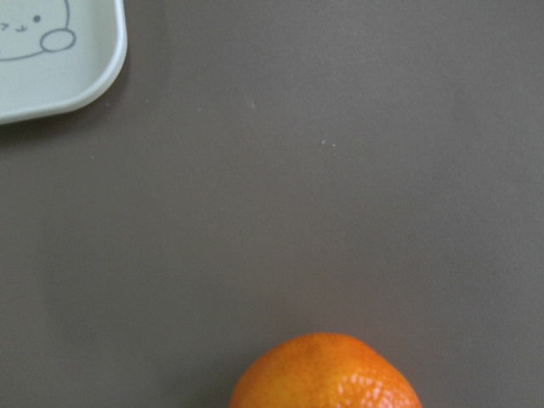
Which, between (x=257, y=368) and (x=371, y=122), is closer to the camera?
(x=257, y=368)

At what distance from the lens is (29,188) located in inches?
7.58

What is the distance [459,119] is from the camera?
0.593 feet

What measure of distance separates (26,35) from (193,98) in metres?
0.096

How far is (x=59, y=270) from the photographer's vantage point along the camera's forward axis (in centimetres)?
18.6

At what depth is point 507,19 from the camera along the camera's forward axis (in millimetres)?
185

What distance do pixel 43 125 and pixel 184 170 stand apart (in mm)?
76

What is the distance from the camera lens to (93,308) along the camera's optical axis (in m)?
0.183

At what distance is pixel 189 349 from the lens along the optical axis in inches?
6.96

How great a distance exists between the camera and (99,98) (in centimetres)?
19.5

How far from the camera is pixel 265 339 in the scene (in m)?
0.175

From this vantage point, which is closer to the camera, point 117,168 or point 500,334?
point 500,334

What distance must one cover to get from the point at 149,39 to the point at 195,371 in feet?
0.528

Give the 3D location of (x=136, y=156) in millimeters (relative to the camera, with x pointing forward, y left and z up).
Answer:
(190, 66, 22)

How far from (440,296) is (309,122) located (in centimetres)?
9.8

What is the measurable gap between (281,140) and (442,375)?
4.92 inches

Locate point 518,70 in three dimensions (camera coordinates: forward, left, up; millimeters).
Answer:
(182, -114, 62)

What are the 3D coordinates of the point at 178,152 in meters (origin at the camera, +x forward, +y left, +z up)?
(0.189, 0.046, 0.024)

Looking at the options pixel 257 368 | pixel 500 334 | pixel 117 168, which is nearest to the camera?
pixel 257 368

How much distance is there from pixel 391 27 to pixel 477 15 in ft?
0.133

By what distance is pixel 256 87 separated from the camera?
0.623 ft

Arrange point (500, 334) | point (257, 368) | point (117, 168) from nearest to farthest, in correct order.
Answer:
point (257, 368) < point (500, 334) < point (117, 168)
